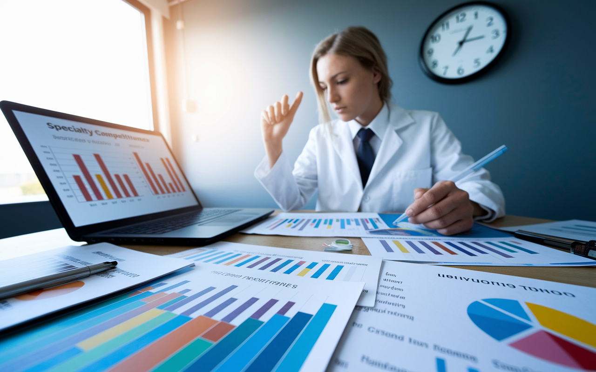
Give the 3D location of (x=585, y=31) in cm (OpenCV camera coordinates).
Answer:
(127, -68, 102)

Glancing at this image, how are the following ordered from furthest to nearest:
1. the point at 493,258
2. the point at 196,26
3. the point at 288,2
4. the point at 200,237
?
the point at 196,26 > the point at 288,2 > the point at 200,237 > the point at 493,258

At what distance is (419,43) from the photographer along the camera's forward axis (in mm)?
1264

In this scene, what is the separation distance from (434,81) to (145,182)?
144 centimetres

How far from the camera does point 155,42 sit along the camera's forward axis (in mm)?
1880

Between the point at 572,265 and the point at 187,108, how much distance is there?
2.16m

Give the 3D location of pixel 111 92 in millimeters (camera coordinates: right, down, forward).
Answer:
(-1278, -641, 1577)

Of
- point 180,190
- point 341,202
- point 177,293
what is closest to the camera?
point 177,293

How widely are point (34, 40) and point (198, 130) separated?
0.96m

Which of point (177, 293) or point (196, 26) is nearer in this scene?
point (177, 293)

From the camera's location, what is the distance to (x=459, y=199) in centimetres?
43

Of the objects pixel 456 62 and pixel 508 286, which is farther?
pixel 456 62

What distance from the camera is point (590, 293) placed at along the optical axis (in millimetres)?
207

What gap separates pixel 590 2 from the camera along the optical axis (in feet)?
3.28

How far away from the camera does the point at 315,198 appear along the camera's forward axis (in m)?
1.61

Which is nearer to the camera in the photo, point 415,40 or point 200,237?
point 200,237

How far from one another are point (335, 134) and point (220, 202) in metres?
1.24

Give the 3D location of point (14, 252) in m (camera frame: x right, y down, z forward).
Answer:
(-0.43, 0.10, 0.35)

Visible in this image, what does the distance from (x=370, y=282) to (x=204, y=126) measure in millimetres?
1981

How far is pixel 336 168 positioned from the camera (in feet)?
3.47

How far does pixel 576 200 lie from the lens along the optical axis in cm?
108

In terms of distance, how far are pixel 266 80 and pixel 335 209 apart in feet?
3.82

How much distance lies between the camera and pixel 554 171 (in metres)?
1.10
